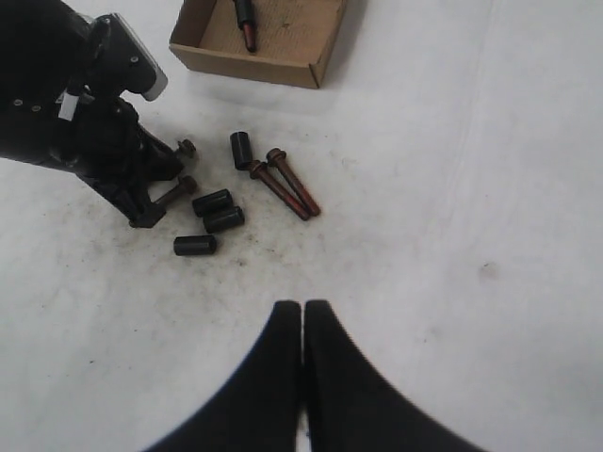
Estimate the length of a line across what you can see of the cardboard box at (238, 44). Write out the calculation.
Actual span ≈ 16.2 cm
Edge pixels: (170, 44), (334, 44)
Span in pixels = 334 − 170 = 164 px
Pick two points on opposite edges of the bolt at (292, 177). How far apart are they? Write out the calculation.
Actual span ≈ 7.2 cm
Edge pixels: (270, 151), (320, 209)
Span in pixels = √((320 − 270)² + (209 − 151)²) = 77 px
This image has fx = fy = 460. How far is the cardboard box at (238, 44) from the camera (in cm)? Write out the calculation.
Depth = focal length × actual span / span in pixels = 460 × 16.2 / 164 = 45.4 cm
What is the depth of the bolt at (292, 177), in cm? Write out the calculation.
Depth = focal length × actual span / span in pixels = 460 × 7.2 / 77 = 43.0 cm
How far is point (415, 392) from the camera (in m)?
0.349
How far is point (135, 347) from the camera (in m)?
0.410
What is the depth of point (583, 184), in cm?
37.0
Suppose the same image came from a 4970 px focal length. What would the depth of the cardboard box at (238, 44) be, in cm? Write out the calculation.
Depth = focal length × actual span / span in pixels = 4970 × 16.2 / 164 = 490.9 cm
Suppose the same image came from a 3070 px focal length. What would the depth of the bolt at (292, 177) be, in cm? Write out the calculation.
Depth = focal length × actual span / span in pixels = 3070 × 7.2 / 77 = 287.1 cm
